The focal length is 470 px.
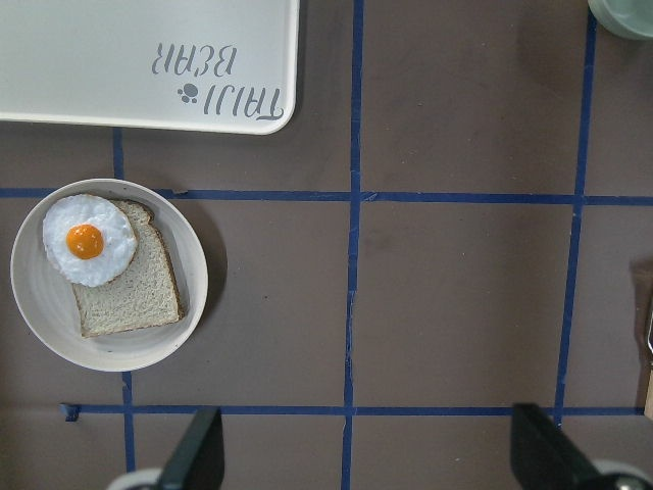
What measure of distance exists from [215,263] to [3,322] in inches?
9.40

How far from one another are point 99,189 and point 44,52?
0.481 ft

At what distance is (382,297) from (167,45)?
0.339 m

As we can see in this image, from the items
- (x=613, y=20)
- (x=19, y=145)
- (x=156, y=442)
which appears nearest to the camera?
(x=613, y=20)

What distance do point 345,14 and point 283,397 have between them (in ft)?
1.343

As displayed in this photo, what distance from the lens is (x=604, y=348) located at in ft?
1.728

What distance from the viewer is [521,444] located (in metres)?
0.137

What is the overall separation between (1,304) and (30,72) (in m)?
0.244

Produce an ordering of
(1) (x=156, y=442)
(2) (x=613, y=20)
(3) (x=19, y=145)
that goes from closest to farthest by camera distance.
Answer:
1. (2) (x=613, y=20)
2. (3) (x=19, y=145)
3. (1) (x=156, y=442)

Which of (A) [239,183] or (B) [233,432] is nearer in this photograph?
(A) [239,183]

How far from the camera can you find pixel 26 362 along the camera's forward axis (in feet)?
1.680

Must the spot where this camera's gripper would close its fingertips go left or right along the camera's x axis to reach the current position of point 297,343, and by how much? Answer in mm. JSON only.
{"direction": "left", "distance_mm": 49}

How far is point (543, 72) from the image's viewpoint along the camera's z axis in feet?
1.584

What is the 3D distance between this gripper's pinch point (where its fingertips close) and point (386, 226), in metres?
0.353

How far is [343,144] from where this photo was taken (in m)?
0.488

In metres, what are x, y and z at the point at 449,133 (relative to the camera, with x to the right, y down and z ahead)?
(0.121, -0.113, 0.489)

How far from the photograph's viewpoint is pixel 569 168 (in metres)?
0.497

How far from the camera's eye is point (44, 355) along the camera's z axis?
1.678ft

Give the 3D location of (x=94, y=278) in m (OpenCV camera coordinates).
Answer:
(-0.239, 0.036, 0.473)

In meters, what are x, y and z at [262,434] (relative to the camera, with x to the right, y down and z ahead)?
(-0.079, 0.217, 0.531)

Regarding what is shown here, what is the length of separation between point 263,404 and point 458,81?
405 mm

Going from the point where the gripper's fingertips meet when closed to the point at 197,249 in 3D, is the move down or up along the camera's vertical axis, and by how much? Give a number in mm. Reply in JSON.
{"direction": "up", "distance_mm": 52}

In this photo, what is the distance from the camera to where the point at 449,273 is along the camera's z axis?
510 mm

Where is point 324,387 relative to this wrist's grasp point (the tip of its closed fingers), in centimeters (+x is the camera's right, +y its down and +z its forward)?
(-1.9, 10.2, 36.5)

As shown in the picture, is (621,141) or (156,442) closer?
(621,141)

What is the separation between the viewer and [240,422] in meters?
0.528
